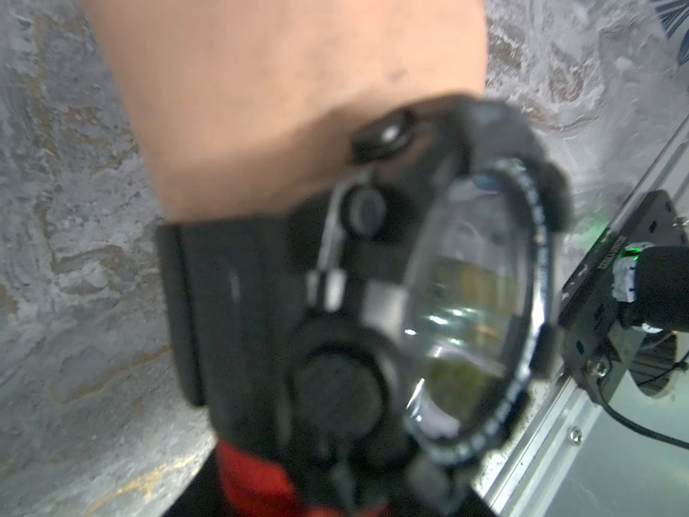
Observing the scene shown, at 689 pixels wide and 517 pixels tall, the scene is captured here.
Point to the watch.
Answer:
(370, 313)

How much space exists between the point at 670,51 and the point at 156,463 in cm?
56.6

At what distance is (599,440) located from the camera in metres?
0.243

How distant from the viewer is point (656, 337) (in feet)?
0.858

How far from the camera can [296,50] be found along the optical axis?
0.051m

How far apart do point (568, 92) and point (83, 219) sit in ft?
1.149

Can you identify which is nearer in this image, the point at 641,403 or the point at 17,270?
the point at 17,270

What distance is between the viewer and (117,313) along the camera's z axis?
12.2 cm

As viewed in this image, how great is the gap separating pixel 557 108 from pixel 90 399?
1.164ft

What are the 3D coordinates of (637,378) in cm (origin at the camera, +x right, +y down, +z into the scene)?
(24.9, 9.5, 26.5)

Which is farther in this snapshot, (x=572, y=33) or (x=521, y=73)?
(x=572, y=33)

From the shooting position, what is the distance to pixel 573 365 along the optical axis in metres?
0.230

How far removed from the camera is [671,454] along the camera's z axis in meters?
0.274

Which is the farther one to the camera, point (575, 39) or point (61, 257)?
point (575, 39)

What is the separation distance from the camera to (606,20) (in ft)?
0.912

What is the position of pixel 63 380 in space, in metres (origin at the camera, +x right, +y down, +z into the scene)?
(-0.115, 0.047, 0.114)

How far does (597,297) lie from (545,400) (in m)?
0.089

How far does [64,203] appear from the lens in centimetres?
11.4
